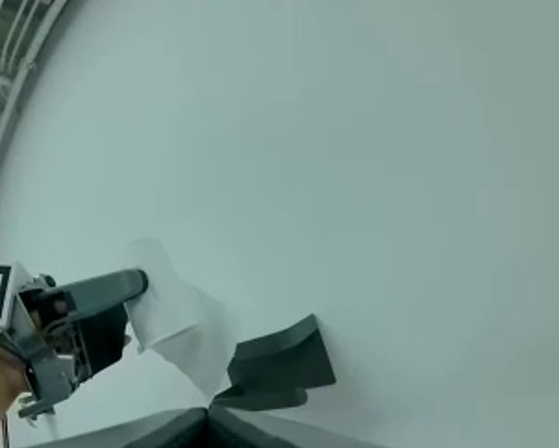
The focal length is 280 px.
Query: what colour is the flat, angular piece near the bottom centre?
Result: Dark grey
Query: how far away is the spot at [171, 319] from the camera in this shot
Measure in centimeters. Format: JSON
Result: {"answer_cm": 23.8}
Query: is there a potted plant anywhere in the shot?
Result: No, no plant in view
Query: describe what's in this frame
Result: A wide, pale blue-green surface fills most of the view, with a mechanical device at the left edge, a whitish sheet-like piece next to it and a dark angular piece near the bottom centre.
